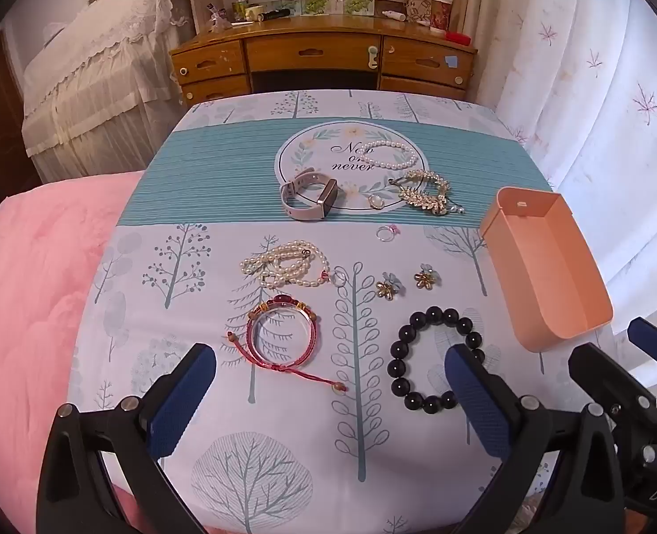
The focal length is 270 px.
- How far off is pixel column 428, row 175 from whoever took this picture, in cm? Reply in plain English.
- The depth of pixel column 428, row 175 is 30.9 cm.
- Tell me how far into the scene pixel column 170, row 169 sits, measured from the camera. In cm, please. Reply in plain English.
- The camera sees pixel column 170, row 169 at a depth of 35.2 cm.
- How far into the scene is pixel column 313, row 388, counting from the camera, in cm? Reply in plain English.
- Looking through the camera, pixel column 313, row 388 is about 20.1 cm away.
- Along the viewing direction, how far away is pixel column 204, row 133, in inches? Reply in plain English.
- In this image, the depth of pixel column 204, row 133 is roughly 15.7 in.
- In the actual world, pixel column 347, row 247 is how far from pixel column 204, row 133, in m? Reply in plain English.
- The segment joining pixel column 347, row 247 and pixel column 204, row 133 has a length of 0.344 m.
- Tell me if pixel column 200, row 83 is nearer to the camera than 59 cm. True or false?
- false
